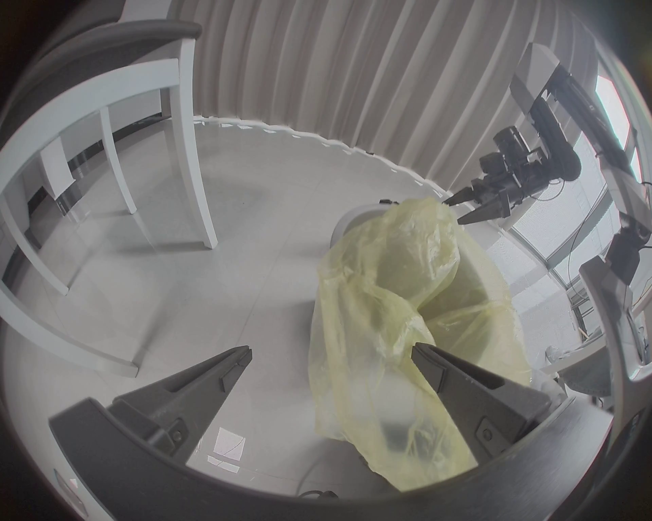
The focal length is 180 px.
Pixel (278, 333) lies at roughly 32.4cm from the camera.
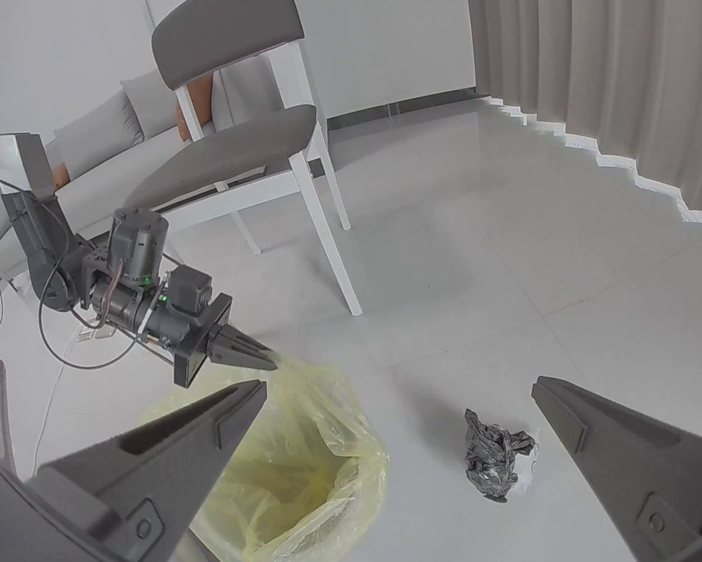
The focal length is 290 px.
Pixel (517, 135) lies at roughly 117.3cm from the camera.
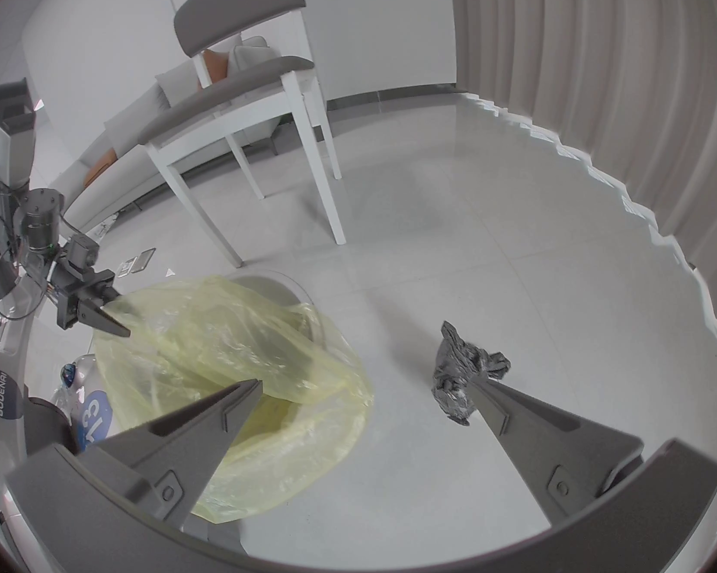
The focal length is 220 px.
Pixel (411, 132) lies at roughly 98.8cm from the camera.
